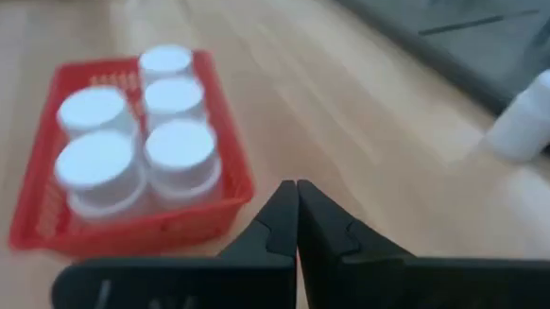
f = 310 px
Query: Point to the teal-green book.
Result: no teal-green book in view
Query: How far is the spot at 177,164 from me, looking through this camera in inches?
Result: 5.7 inches
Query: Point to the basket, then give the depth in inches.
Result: 137,223, 5.6 inches
